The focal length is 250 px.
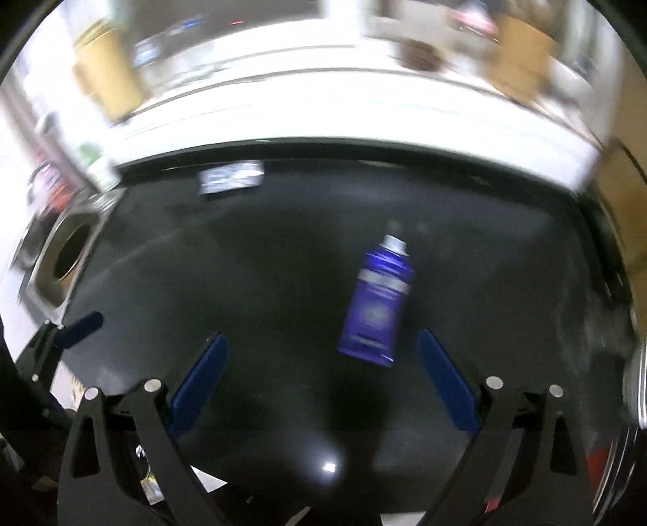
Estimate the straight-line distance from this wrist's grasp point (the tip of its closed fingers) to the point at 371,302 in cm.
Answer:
15.2

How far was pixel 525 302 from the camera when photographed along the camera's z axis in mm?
259

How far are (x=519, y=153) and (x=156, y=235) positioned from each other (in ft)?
2.22

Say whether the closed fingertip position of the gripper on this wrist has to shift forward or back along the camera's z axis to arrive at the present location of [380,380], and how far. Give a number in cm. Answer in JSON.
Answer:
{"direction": "forward", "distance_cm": 11.2}

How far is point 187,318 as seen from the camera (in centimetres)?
29.4

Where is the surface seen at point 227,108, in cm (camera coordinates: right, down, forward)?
(-17.5, -28.1, 35.3)

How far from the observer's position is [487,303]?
0.27 metres

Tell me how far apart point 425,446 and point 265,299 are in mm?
256

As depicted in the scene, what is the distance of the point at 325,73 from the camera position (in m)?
0.28

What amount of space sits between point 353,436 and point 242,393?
0.13 meters

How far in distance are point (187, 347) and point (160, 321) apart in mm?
67

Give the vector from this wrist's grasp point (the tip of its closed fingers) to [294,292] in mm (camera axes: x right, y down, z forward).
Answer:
(-38, -4, 171)

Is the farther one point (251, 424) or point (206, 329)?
point (206, 329)

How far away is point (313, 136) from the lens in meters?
0.40

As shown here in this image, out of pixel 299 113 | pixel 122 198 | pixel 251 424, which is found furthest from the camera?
pixel 122 198

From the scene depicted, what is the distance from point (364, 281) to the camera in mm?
286

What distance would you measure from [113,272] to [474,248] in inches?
24.46

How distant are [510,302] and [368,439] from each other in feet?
0.82

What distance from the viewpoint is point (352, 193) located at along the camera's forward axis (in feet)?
1.22

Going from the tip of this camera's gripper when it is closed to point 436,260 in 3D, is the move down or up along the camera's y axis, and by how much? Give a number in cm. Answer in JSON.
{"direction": "up", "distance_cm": 4.3}

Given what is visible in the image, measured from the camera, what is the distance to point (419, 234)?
12.81 inches

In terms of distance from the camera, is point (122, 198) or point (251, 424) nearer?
point (251, 424)

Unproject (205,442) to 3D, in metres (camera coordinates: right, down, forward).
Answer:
(-0.142, 0.208, 0.213)

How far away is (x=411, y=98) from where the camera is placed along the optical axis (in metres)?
0.29

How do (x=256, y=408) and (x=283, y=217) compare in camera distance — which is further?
(x=283, y=217)

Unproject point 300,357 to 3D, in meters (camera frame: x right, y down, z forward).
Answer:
(-0.027, 0.101, 0.262)

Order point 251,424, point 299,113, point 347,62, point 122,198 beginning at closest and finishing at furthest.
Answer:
point 251,424, point 347,62, point 299,113, point 122,198
